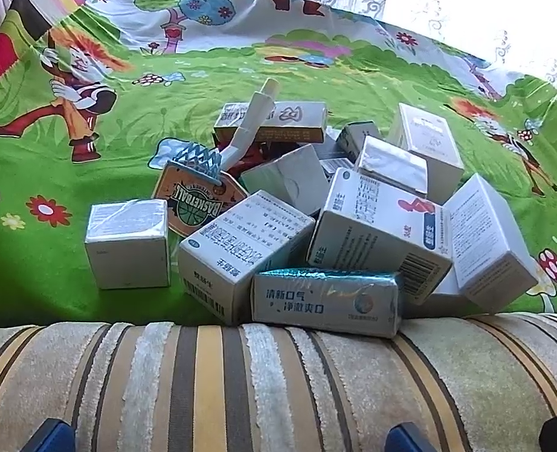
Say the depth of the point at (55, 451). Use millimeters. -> Roughly 74 millimeters from the viewpoint.
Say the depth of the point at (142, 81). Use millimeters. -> Roughly 412 millimeters from the viewpoint.
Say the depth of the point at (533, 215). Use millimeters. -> Roughly 358 millimeters from the viewpoint.
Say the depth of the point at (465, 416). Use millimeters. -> Roughly 112 millimeters from the viewpoint.
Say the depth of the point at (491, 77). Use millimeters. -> Roughly 654 millimeters from the viewpoint.
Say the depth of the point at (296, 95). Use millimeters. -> Roughly 425 millimeters from the viewpoint.
